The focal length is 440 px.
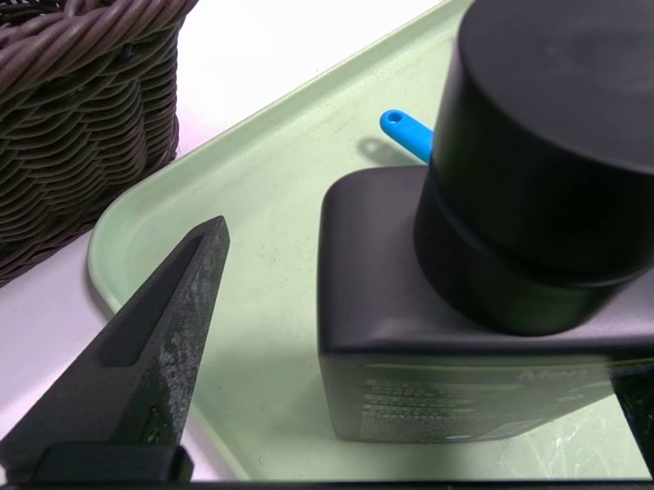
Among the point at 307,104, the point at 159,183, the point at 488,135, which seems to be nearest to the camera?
the point at 488,135

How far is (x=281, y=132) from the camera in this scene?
0.224m

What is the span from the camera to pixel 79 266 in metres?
0.192

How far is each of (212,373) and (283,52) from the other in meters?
0.191

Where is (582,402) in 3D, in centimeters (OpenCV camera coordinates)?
(5.5, 3.4, 9.1)

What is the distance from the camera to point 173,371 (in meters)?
0.085

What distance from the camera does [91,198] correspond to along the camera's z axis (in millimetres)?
185

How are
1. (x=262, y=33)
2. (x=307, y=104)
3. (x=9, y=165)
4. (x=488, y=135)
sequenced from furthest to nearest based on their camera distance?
(x=262, y=33) > (x=307, y=104) > (x=9, y=165) > (x=488, y=135)

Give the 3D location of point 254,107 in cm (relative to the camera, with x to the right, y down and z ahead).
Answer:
(-3.9, -7.4, 23.9)

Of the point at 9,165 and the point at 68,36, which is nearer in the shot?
the point at 68,36

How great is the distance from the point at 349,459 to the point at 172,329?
90 millimetres

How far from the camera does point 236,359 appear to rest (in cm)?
16.4

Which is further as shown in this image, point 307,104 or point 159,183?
point 307,104

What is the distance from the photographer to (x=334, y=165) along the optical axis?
21.1 cm

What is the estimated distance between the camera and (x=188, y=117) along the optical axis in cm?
23.8

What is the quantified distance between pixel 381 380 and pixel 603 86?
53 millimetres

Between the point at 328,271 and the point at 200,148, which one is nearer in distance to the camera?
the point at 328,271

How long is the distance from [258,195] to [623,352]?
0.167 m

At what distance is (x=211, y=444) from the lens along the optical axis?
5.97 inches

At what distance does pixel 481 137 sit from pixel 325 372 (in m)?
0.045

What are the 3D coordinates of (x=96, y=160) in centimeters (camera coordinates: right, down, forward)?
(-8.5, -3.1, 16.8)

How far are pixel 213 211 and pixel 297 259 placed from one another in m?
0.046

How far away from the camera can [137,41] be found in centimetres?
13.2
